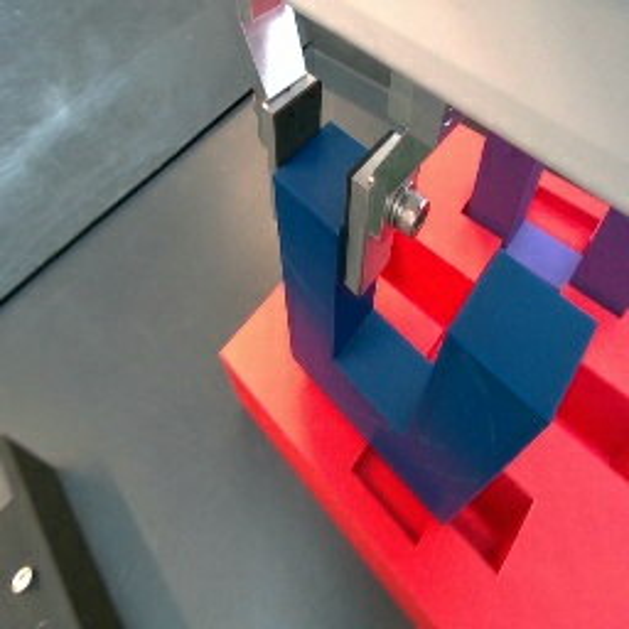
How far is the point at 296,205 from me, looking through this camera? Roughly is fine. 13 cm
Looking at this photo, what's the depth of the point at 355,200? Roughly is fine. 11 cm
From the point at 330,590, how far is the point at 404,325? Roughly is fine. 12 cm
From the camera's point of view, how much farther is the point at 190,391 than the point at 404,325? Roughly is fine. 6 cm
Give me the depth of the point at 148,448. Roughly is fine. 27 cm
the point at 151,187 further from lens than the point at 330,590 yes
